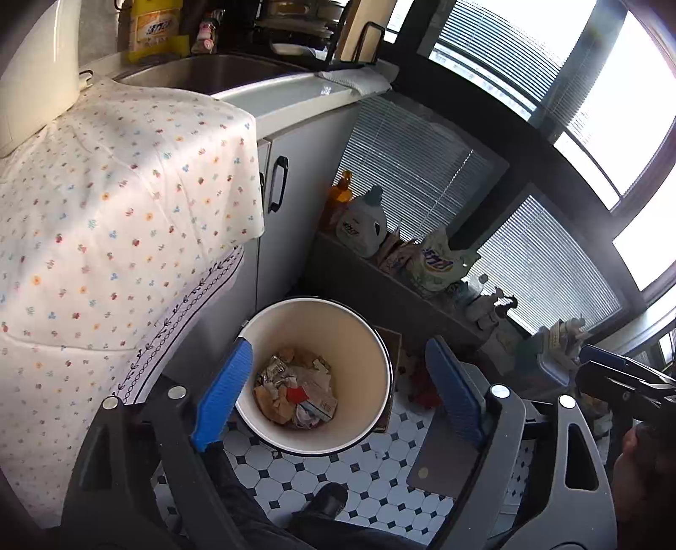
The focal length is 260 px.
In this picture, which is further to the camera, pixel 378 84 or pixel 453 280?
pixel 453 280

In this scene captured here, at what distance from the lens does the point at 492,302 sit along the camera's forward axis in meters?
0.815

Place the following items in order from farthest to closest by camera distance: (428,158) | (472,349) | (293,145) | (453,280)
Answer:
(472,349) → (453,280) → (428,158) → (293,145)

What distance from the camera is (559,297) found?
0.730 m

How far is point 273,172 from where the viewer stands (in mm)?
395

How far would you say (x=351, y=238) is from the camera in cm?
87.7

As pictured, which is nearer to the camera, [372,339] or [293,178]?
[372,339]

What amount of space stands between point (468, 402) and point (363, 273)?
0.883 m

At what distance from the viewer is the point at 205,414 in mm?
69

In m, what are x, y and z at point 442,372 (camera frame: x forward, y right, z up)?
(0.098, 0.044, -0.043)

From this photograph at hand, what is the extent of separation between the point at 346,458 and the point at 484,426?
3.416 ft

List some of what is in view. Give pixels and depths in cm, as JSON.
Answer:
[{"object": "white trash bin", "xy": [292, 325], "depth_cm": 45.0}, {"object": "floral cloth", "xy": [126, 211], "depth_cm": 15.3}]

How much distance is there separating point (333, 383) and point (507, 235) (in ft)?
2.249

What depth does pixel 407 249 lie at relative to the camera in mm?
831

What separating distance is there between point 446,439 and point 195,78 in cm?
163.6

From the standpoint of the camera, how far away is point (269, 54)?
1.383 feet

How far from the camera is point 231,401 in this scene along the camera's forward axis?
0.090 meters

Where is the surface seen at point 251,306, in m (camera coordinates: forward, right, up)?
(0.715, -0.248, -0.101)
